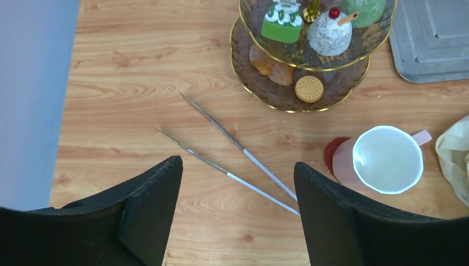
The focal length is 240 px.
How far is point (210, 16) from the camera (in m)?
0.465
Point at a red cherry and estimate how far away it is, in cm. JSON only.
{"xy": [334, 13], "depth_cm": 28.7}
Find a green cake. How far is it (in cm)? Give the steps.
Location: (281, 22)
Edges: (265, 15), (302, 25)
Size in pixels = √((302 − 265)² + (25 − 15)²) = 38 px
True size ≈ 4.6 cm
Depth = focal length × true size / size in pixels = 240 × 4.6 / 38 = 29.1 cm
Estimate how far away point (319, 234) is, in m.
0.101
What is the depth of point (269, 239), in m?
0.380
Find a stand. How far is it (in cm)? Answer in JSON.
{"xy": [338, 85], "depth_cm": 40.8}
